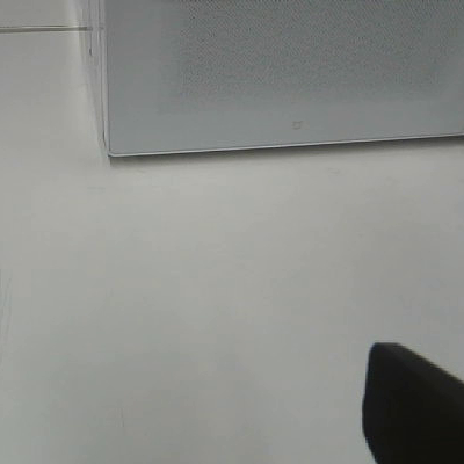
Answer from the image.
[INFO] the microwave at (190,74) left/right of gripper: Right
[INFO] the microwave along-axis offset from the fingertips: 0.385 meters
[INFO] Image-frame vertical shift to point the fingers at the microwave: Up
